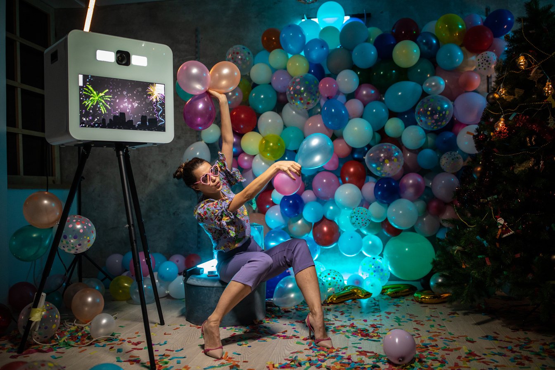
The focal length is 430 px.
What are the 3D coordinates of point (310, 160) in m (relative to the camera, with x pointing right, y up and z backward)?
(0.21, 0.15, -2.76)

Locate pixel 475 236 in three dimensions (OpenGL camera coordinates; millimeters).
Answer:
(1210, -315, -2650)

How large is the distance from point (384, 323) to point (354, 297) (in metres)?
0.53

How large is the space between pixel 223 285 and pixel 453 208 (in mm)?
1816

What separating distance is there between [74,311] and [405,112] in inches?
108

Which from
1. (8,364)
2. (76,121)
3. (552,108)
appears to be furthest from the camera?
(552,108)

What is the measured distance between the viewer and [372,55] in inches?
129

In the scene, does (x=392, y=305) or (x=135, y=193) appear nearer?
(x=135, y=193)

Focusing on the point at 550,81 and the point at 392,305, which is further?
the point at 392,305

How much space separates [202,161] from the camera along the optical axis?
2.49m

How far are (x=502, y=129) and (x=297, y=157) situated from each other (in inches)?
48.3

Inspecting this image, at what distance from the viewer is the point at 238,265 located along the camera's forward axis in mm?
2414

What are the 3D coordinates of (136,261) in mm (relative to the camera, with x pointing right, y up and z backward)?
(-658, -357, -2020)

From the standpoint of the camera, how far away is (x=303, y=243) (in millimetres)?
2428

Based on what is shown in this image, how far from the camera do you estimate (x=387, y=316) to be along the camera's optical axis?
2.78 metres

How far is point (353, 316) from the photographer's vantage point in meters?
2.79

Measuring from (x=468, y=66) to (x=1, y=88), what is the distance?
3.35 meters

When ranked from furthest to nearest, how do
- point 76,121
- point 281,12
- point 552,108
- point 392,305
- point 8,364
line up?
point 281,12 → point 392,305 → point 552,108 → point 76,121 → point 8,364

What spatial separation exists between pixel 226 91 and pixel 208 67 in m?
1.27

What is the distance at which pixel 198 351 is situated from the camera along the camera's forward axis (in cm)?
224

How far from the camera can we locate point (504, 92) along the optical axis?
2580mm

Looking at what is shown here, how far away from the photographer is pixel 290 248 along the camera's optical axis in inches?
95.3

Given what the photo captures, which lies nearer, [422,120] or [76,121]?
[76,121]
